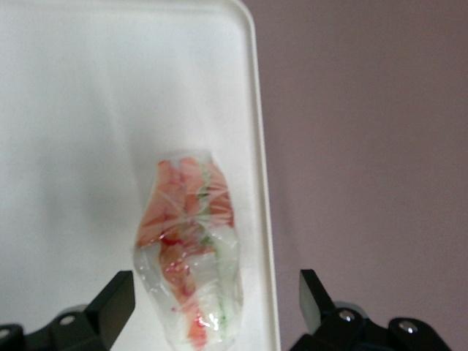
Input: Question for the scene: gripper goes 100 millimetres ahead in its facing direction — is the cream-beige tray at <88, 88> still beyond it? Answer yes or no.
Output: no
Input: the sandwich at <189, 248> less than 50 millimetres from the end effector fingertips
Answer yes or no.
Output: yes
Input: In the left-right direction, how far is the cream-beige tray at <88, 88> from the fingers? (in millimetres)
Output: 108 millimetres left
